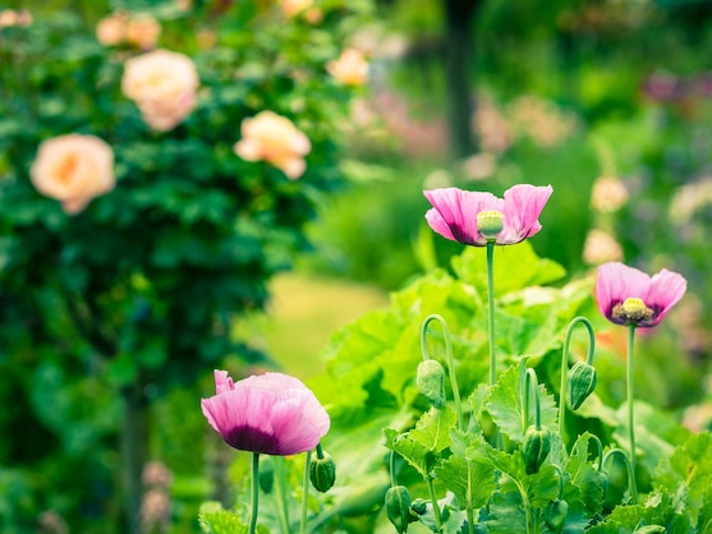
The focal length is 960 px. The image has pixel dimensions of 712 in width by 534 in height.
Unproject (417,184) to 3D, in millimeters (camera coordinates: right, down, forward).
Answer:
(481, -647, 7505)

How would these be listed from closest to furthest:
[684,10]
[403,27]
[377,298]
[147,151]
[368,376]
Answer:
1. [368,376]
2. [147,151]
3. [377,298]
4. [684,10]
5. [403,27]

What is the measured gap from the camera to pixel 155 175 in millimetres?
2251

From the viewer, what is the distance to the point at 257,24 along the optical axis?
2.60m

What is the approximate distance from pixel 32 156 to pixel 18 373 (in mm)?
1154

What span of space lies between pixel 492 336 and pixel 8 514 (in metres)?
2.23

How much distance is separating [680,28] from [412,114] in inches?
357

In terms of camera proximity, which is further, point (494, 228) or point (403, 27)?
point (403, 27)

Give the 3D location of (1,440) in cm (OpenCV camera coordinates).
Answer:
(-117, 57, 316)

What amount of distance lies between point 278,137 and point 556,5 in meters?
7.41

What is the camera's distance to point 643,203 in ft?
16.0

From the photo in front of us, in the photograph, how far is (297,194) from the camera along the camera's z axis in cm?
234

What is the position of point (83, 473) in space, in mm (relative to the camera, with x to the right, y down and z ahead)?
(-860, 652, 3020)

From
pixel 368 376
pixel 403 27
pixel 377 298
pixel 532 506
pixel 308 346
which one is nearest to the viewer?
pixel 532 506

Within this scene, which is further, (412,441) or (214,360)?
(214,360)

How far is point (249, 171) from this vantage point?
2199 millimetres

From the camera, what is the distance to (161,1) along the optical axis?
2302 millimetres

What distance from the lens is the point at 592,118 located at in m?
11.6

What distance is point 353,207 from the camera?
7738mm

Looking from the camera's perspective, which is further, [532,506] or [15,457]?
[15,457]

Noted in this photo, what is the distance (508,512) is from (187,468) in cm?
244

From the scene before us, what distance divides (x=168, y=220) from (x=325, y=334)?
11.0 feet

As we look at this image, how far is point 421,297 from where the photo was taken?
3.77ft
